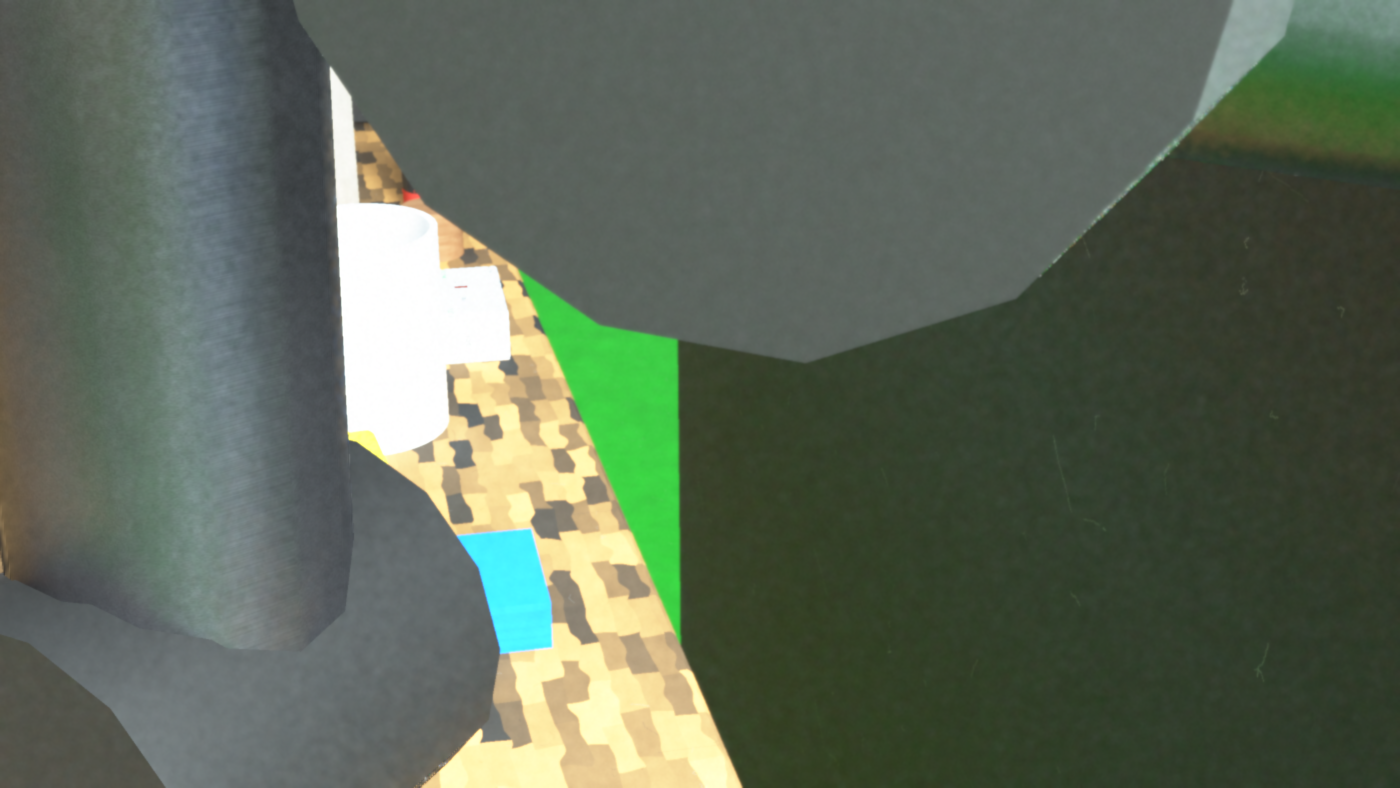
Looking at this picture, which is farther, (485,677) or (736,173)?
(485,677)

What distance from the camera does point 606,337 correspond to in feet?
11.275

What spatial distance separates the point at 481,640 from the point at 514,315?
60.1 cm

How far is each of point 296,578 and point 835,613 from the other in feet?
3.156

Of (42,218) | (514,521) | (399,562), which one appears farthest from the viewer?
(514,521)

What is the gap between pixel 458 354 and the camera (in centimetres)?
102.9

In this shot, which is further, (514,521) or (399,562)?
(514,521)

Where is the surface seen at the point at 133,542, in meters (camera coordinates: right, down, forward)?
(-0.125, 0.033, 0.424)

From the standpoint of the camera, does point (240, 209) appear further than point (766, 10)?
Yes

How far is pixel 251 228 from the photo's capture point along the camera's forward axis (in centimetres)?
40.7

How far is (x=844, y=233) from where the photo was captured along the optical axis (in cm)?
18.7

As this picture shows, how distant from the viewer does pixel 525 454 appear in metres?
0.926

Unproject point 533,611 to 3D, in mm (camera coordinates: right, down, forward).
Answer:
(-65, 85, 753)

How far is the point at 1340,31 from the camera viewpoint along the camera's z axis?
0.639 ft

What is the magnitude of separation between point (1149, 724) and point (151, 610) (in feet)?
1.839

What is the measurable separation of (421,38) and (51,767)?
28.2cm

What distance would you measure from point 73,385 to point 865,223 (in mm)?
270

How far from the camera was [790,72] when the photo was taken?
0.603ft

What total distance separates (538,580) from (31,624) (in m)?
0.355

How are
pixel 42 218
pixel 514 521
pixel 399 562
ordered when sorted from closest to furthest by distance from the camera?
pixel 42 218 → pixel 399 562 → pixel 514 521

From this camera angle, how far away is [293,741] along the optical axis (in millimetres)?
445

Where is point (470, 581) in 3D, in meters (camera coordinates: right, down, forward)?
(-0.060, 0.049, 0.505)

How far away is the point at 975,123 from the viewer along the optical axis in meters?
0.177
